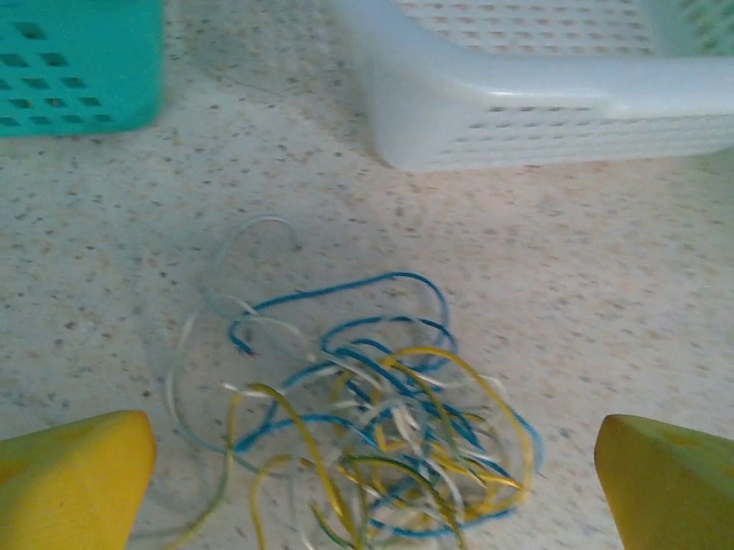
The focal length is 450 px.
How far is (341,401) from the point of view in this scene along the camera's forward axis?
0.170 metres

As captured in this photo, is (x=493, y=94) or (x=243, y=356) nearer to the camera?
(x=493, y=94)

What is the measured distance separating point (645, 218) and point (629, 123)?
8.5 centimetres

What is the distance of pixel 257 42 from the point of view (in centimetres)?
21.7

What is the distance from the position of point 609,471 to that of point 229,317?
135 mm

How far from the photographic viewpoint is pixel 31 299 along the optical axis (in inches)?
6.42

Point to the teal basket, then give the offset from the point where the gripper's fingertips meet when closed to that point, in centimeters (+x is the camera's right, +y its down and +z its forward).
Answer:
(69,63), offset (-8.8, -9.6, 3.6)

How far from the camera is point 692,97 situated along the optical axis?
0.111 meters

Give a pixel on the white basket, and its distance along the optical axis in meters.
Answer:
(539,103), 0.105 meters

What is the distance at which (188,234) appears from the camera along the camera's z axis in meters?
0.182

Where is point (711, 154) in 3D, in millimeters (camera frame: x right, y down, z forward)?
(197, -69, 252)

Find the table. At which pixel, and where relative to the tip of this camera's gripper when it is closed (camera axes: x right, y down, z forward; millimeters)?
(608, 288), offset (114, -28, 118)

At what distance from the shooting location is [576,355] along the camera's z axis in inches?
7.76

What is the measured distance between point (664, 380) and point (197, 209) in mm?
220

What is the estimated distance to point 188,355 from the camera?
16.7cm

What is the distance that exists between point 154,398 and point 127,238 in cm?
6.4

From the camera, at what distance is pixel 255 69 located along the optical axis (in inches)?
8.35

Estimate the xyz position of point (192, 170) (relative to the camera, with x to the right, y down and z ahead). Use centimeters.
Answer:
(-7.5, -4.5, 19.1)

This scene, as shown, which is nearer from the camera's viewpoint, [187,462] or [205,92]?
[187,462]

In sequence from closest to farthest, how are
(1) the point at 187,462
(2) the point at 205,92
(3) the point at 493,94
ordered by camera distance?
(3) the point at 493,94 < (1) the point at 187,462 < (2) the point at 205,92
